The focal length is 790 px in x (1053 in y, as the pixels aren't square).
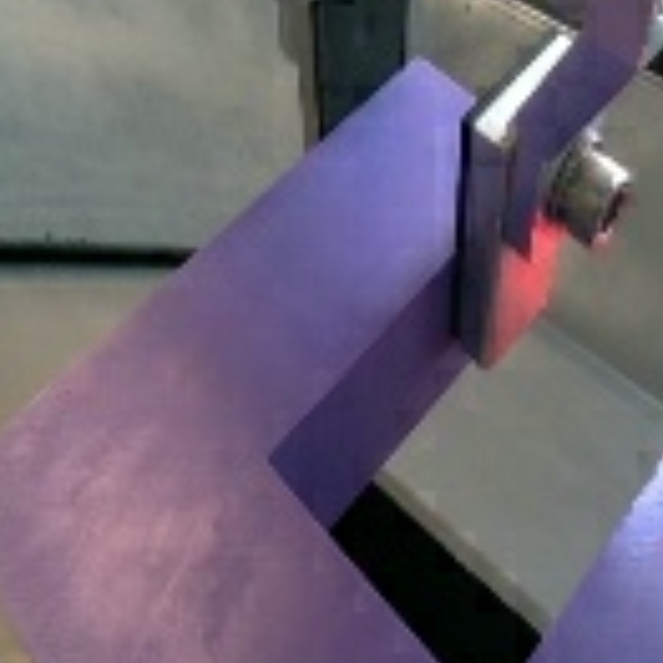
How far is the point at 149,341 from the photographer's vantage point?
121 millimetres

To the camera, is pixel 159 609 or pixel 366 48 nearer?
pixel 159 609

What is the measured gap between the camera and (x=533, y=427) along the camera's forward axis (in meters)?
0.385

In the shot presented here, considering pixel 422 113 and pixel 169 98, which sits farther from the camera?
pixel 169 98

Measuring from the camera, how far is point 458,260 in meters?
0.126

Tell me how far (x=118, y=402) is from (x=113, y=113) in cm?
24.6

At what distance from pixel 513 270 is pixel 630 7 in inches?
1.37

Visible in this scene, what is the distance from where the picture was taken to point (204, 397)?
0.115 m

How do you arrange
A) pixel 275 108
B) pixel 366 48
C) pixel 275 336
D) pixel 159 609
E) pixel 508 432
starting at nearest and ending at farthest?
pixel 159 609 < pixel 275 336 < pixel 366 48 < pixel 508 432 < pixel 275 108

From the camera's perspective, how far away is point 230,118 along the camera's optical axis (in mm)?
403

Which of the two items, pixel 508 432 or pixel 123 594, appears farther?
pixel 508 432

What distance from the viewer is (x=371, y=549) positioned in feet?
0.503

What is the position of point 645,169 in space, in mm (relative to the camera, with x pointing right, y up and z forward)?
(217, 84, 538)

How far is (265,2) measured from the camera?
45.7 cm

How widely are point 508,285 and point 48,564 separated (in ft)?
0.244

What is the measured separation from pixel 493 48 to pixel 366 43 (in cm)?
48.9

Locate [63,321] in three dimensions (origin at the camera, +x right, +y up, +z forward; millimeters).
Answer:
(-90, 2, 273)

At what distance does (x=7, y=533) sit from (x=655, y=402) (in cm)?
48.6

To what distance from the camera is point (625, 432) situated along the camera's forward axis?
438 millimetres

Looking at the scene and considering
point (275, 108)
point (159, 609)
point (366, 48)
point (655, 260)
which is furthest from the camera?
point (655, 260)

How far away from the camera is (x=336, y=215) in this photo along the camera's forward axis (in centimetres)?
13.3

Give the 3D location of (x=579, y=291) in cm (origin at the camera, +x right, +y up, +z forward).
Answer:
(17.5, 2.1, 54.9)

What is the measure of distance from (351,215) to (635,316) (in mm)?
446
